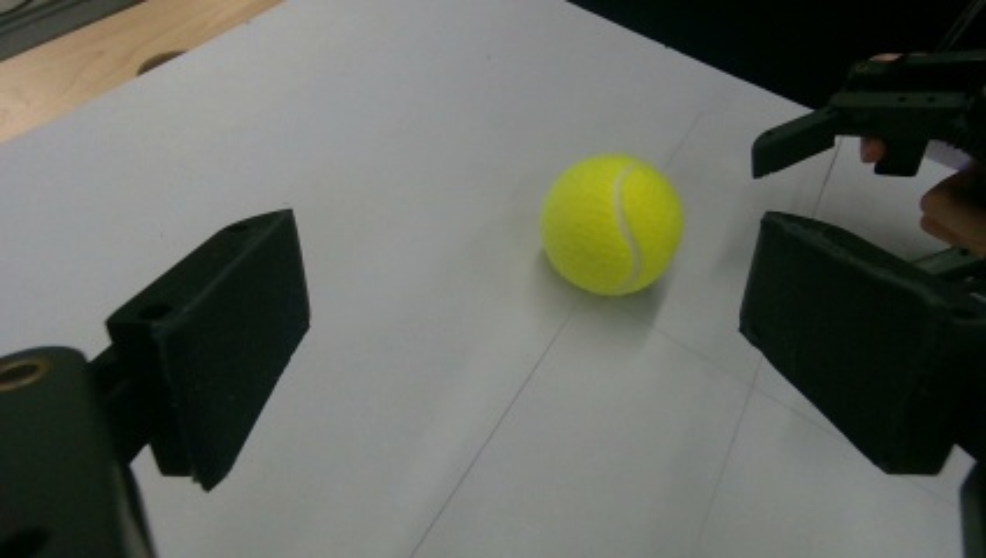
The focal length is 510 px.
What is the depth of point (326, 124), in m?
0.305
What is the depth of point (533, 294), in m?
0.258
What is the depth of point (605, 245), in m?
0.216
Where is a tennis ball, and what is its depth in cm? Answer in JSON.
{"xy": [610, 210], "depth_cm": 21.4}
